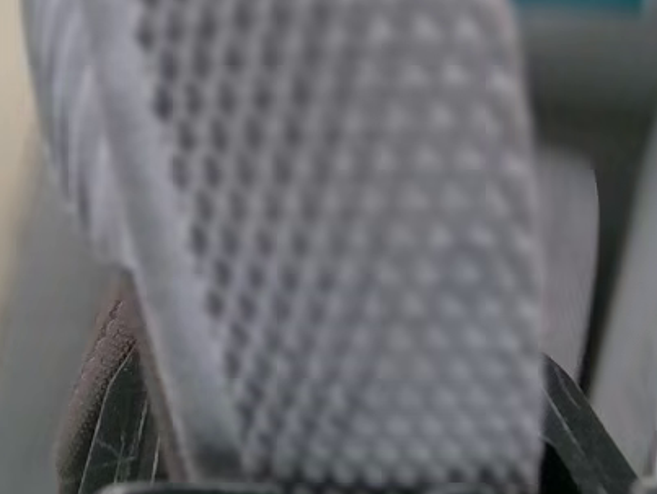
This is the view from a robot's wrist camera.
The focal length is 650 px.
Quick one: depth of point column 131, row 170?
1: 3.4 cm 2: 6.4 cm 3: 1.8 cm
Answer: 2
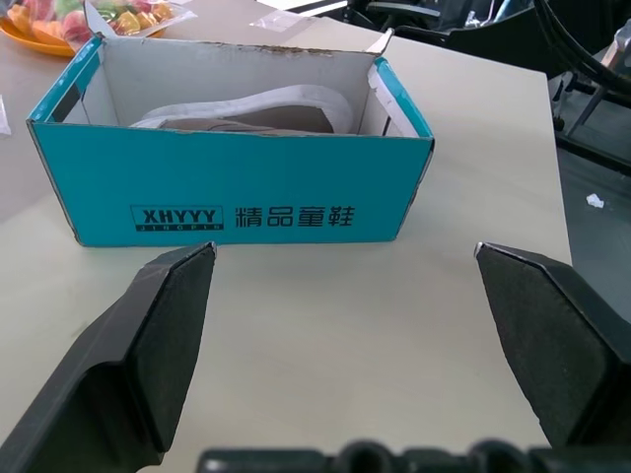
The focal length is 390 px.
Quick one: depth of the shoes located at column 246, row 112?
1: 29.0 cm 2: 44.9 cm 3: 12.1 cm 4: 18.7 cm
Answer: 1
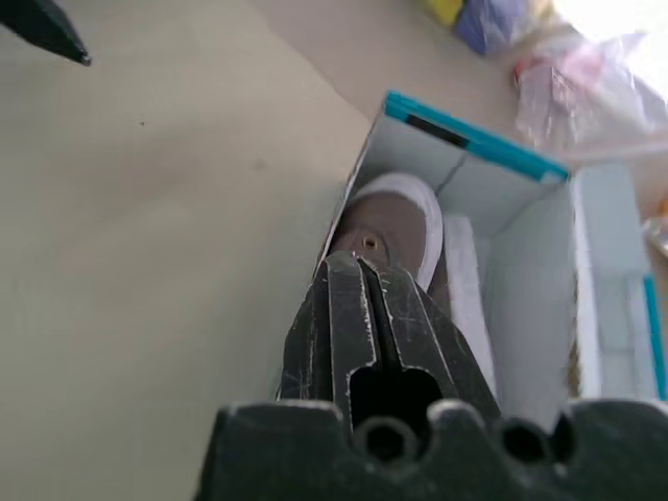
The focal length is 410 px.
Quick one: depth of the shoes located at column 374, row 221?
1: 104.7 cm 2: 21.6 cm 3: 61.9 cm 4: 36.6 cm
Answer: 2
